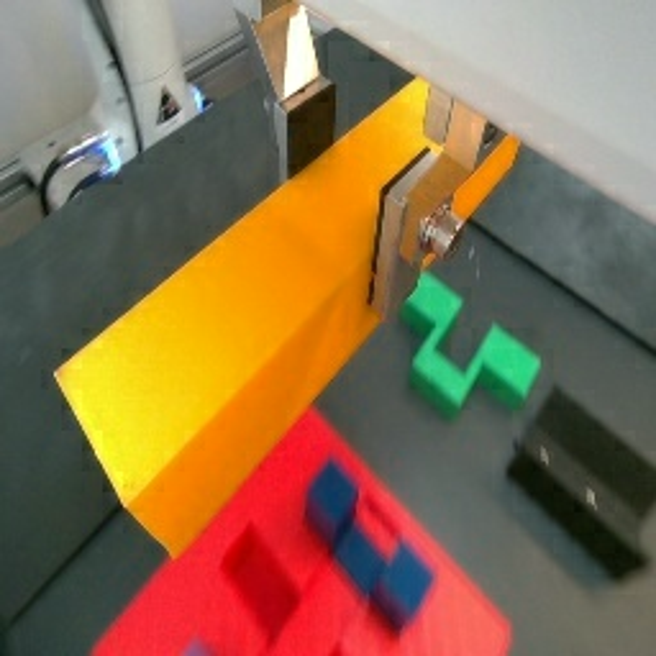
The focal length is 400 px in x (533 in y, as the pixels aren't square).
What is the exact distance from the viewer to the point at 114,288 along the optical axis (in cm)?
39.2

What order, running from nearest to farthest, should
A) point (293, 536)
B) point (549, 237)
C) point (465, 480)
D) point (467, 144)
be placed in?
point (467, 144)
point (293, 536)
point (465, 480)
point (549, 237)

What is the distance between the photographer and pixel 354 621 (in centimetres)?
31.8

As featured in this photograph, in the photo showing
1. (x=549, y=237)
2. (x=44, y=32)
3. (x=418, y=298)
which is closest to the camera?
(x=418, y=298)

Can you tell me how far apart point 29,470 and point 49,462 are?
1.6 centimetres

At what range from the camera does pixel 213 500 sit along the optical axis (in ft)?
0.419

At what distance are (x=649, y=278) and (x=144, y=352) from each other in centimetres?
59.0

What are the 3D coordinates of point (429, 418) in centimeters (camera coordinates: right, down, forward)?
(12.3, 7.4, 45.1)

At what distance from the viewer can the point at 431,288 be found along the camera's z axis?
1.638 feet

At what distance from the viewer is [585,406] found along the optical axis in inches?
18.04

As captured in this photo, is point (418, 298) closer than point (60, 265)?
No

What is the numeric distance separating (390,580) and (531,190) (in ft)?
1.510

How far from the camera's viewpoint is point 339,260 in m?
0.135

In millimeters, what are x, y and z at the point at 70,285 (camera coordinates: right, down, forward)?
(-232, -32, 370)

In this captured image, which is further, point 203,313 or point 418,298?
point 418,298

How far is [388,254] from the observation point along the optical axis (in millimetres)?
128

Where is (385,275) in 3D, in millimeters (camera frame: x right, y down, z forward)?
(22, -14, 134)

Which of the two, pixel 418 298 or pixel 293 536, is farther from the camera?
pixel 418 298

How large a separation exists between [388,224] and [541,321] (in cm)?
47.3

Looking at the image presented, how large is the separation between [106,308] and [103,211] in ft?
0.231

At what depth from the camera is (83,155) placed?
0.578m

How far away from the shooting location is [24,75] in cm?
67.6

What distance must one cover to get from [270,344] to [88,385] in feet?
0.167
